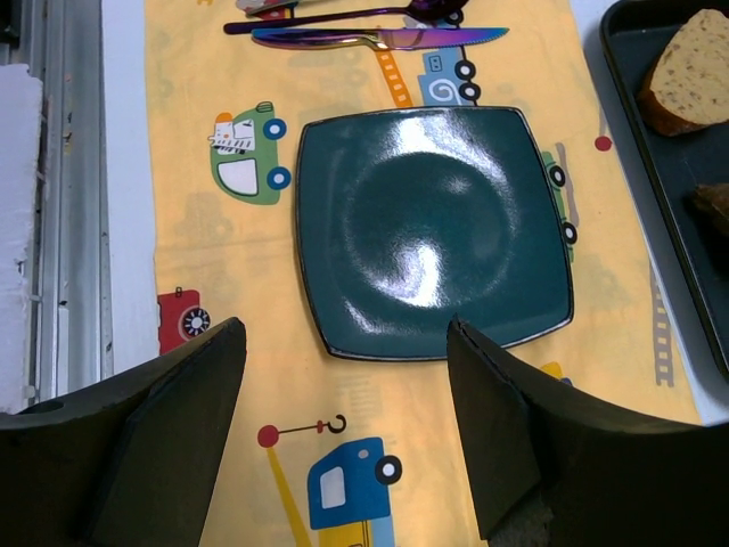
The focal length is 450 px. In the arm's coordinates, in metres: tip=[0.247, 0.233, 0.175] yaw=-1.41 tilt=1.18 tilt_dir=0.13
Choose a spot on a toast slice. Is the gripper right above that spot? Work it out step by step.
Toast slice: at (685, 94)
Where the gripper would land: (338, 372)
Offset right in the picture ≈ 0.268 m
Offset up in the picture ≈ 0.215 m
Picture right, in the arm's axes = (cos(yaw), sin(yaw)) = (cos(-1.41), sin(-1.41)) = (0.160, -0.987)
Picture up, in the arm's axes = (-sin(yaw), cos(yaw)) = (0.987, 0.160)
Move = offset right * picture right + offset up * picture up = 0.268 * (0.160, -0.987) + 0.215 * (0.987, 0.160) = (0.255, -0.230) m
Goal = tip + move = (0.247, 0.233) + (0.255, -0.230) = (0.502, 0.003) m
Length of the move = sqrt(0.255^2 + (-0.230)^2) = 0.343 m
Lined up (within 0.02 m)? 0.343 >= 0.02, so no
